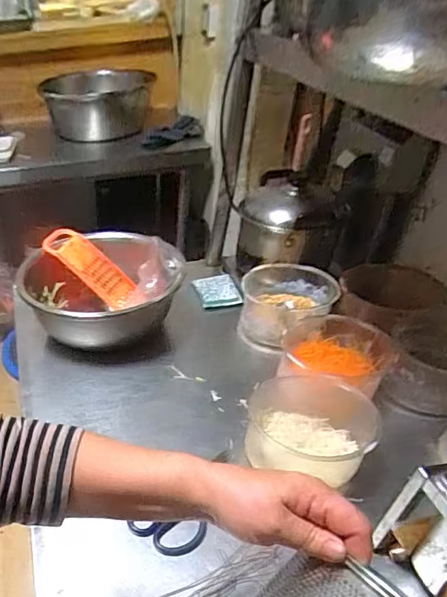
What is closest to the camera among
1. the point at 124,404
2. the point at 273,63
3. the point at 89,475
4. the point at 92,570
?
the point at 89,475

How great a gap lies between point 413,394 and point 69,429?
665 mm

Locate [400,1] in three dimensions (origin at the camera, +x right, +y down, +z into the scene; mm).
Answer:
(156, -269, 663)

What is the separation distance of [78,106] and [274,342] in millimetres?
1562

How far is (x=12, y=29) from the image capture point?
2.099 metres

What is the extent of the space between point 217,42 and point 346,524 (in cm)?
203.9

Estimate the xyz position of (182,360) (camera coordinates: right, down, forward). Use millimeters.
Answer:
(-85, 130, 923)

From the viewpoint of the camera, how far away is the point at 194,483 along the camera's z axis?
32.6 centimetres

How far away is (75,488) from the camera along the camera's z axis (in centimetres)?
32.9

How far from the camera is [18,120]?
2227 mm

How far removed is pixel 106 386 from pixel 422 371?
0.525 m

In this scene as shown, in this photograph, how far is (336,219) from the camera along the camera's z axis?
1097mm

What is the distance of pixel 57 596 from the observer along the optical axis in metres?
0.476

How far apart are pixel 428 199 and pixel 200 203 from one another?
3.831ft

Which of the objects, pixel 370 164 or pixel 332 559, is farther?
pixel 370 164

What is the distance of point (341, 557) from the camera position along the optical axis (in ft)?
0.972

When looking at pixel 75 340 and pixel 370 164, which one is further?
pixel 370 164

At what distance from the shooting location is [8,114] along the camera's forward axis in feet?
7.235

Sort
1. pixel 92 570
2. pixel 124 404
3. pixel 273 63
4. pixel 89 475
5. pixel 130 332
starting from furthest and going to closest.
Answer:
1. pixel 273 63
2. pixel 130 332
3. pixel 124 404
4. pixel 92 570
5. pixel 89 475

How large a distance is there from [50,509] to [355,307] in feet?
2.486

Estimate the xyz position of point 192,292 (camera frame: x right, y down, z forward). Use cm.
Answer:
(-8.8, 0.8, 117.7)

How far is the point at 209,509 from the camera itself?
0.322 m

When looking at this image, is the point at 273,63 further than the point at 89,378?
Yes
